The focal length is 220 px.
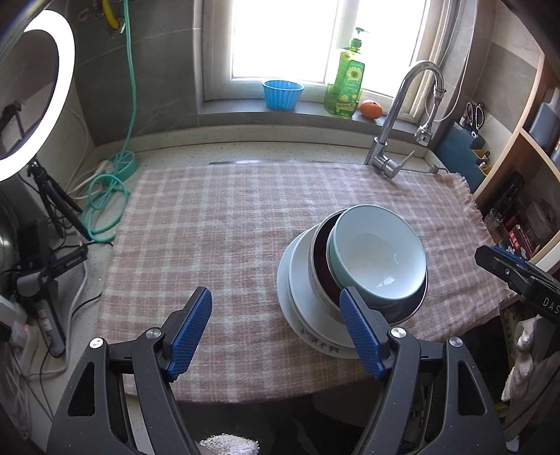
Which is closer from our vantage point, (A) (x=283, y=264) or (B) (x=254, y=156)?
(A) (x=283, y=264)

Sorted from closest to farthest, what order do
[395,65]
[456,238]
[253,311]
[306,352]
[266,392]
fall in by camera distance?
[266,392] < [306,352] < [253,311] < [456,238] < [395,65]

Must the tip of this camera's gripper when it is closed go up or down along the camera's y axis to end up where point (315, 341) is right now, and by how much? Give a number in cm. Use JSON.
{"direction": "down", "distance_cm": 9.2}

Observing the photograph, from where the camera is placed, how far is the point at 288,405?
0.22 meters

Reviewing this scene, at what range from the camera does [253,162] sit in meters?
0.45

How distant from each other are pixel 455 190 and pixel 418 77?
1.494ft

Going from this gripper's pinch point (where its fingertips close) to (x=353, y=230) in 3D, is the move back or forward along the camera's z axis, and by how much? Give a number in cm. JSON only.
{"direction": "forward", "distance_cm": 8.0}

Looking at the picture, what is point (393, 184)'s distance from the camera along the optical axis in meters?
0.46

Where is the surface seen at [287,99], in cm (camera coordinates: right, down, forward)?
(3.0, -34.8, 48.4)

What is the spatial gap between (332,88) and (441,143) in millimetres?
473

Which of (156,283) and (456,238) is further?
(456,238)

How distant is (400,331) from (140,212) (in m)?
0.41

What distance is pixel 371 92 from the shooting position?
2.000 ft

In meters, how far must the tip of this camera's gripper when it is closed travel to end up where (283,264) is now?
0.15

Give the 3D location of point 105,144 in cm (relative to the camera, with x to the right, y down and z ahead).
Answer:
(-51.3, -26.5, 45.6)

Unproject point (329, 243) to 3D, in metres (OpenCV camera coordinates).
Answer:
(0.051, 0.011, 0.202)

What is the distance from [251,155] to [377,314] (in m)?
0.50

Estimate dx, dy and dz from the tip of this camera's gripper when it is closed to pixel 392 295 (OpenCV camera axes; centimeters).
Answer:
(10.5, 2.2, 3.7)

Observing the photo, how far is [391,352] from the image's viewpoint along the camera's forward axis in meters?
0.07

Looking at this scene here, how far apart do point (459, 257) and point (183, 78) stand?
2.522 feet

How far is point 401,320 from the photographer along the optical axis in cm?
17.4

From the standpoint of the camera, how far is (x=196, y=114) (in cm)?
47.3

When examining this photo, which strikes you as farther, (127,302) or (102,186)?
(102,186)

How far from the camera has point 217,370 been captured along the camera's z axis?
21.9 centimetres

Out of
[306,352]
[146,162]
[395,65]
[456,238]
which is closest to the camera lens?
[306,352]

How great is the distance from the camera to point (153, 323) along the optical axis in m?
0.24

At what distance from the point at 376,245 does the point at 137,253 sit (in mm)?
342
